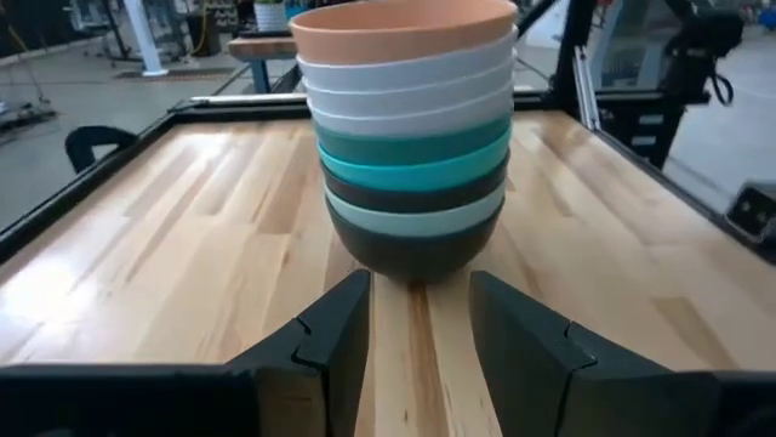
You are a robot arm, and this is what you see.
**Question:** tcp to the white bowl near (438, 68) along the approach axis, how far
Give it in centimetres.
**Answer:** Roughly 13.6 cm ahead of the tips.

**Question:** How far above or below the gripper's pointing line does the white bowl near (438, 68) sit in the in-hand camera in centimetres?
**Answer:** I'd say 6.1 cm up.

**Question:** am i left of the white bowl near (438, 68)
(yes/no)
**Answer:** Yes

